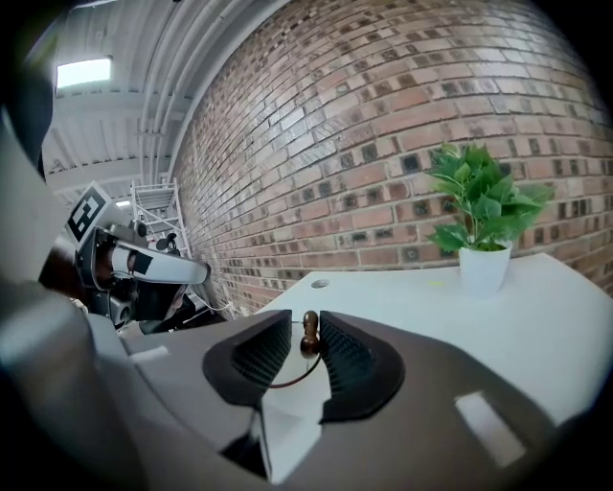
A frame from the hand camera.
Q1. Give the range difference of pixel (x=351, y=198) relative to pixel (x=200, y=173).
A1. -576mm

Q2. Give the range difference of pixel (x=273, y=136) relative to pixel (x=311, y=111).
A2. 112mm

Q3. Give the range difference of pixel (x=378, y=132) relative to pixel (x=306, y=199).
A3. -186mm

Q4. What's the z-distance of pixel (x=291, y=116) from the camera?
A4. 443mm

